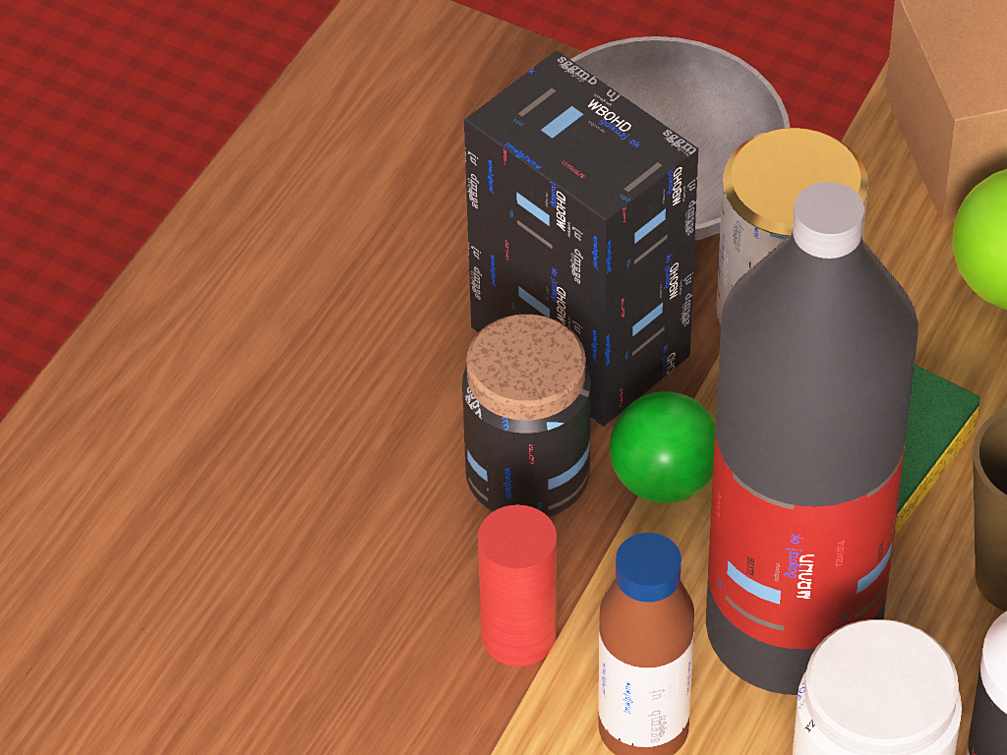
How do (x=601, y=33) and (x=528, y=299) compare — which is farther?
(x=601, y=33)

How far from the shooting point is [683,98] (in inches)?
77.78

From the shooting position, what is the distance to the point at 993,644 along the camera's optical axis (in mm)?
1635

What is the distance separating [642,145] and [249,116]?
0.32m

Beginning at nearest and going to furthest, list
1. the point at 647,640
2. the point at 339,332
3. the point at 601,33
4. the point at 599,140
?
the point at 647,640
the point at 599,140
the point at 339,332
the point at 601,33

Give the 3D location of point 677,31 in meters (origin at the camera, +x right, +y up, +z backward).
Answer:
(0.163, 0.324, -3.321)

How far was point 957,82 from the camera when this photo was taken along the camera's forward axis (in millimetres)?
1880

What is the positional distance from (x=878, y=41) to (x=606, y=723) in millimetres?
1701

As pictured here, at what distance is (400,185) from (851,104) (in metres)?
1.36

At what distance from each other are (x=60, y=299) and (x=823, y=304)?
1.68 metres

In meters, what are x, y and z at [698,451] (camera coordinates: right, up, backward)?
(0.098, -0.037, -1.776)

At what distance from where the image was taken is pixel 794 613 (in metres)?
1.68

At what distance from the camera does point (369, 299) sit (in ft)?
6.25

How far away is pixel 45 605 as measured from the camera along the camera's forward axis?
178.2 centimetres

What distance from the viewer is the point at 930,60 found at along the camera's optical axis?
6.202 feet

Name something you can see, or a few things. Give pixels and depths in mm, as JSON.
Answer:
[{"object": "bottle", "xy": [806, 442], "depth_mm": 1581}, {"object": "box", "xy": [584, 224], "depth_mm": 1737}]

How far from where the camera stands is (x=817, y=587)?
5.471 feet
